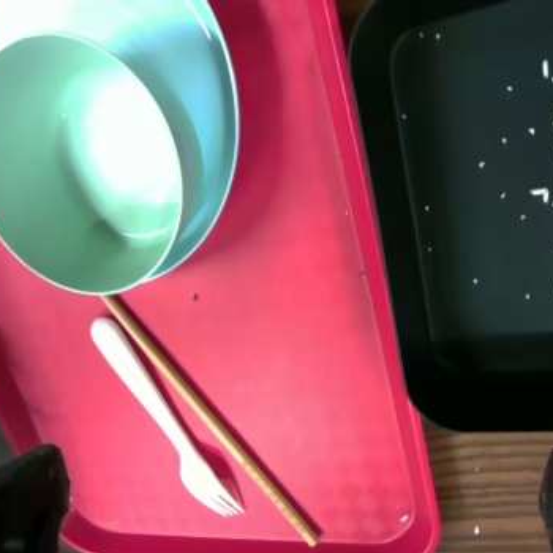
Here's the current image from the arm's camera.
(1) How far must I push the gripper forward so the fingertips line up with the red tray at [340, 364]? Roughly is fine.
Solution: 0.17m.
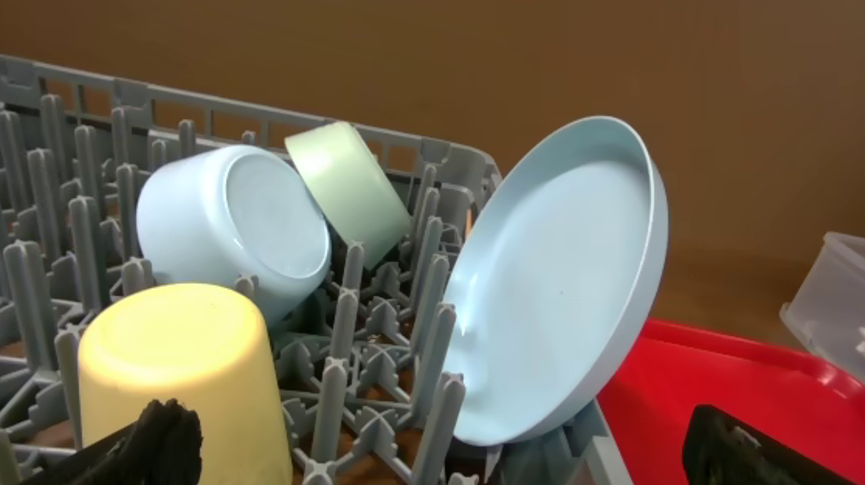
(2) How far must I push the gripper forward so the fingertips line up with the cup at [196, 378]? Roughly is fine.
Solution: 0.05m.
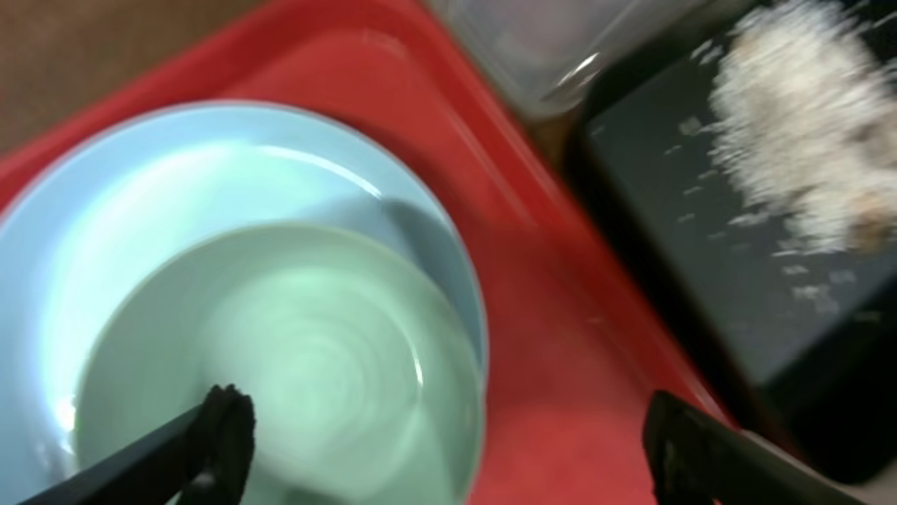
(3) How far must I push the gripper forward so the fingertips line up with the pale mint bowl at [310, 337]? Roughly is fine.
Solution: 0.08m.
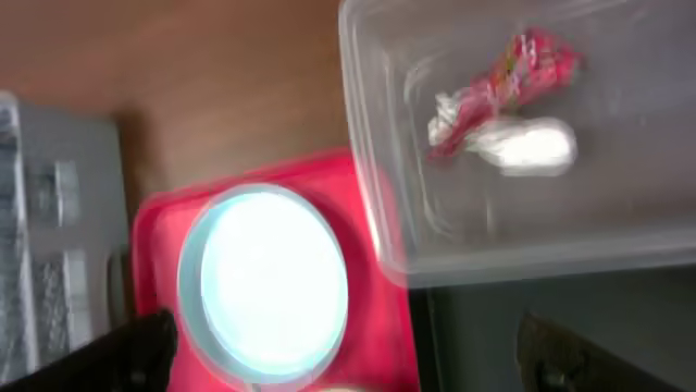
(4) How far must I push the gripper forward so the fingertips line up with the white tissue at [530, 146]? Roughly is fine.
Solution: 0.16m.
